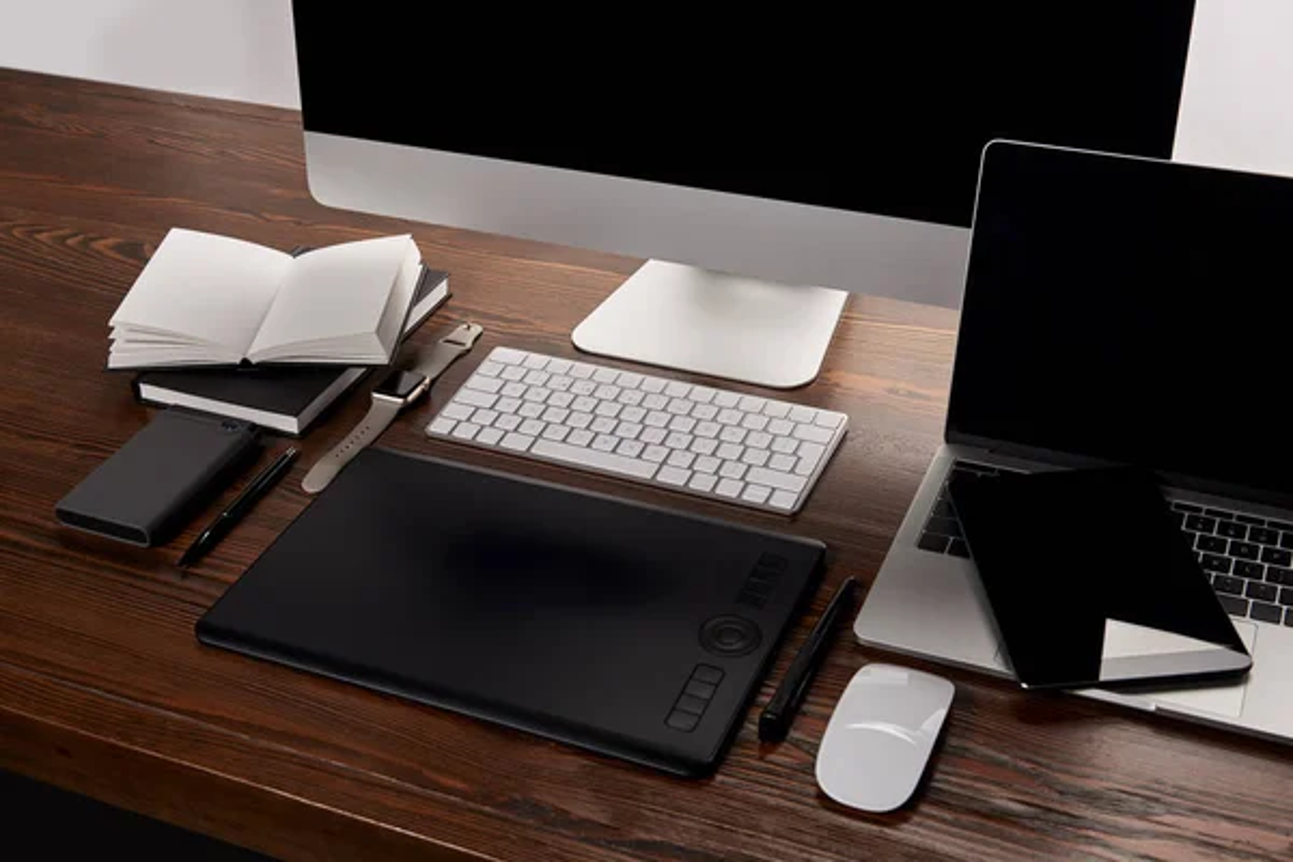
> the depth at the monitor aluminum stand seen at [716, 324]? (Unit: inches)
It's roughly 63.3 in from the lens.
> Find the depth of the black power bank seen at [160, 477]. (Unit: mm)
Maybe 1446 mm.
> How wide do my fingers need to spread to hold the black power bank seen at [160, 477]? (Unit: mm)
Roughly 67 mm.
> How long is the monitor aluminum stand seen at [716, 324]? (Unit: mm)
It's about 183 mm long.
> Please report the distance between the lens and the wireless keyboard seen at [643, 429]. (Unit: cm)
Depth: 149.4 cm.
